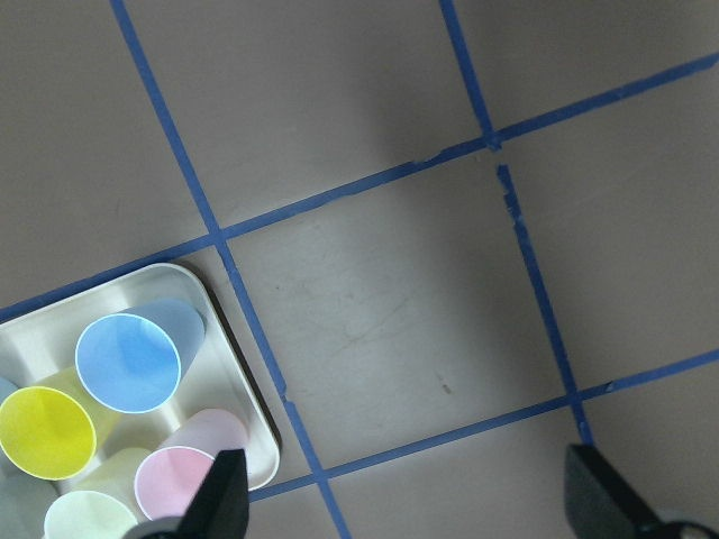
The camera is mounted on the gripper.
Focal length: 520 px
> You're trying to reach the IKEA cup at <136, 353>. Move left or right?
left
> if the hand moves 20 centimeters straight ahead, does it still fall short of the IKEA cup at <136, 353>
yes
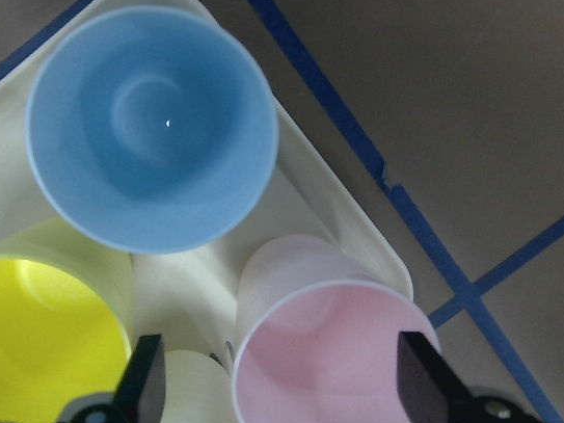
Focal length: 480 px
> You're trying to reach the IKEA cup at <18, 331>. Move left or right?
left
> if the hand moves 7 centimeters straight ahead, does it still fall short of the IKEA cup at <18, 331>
no
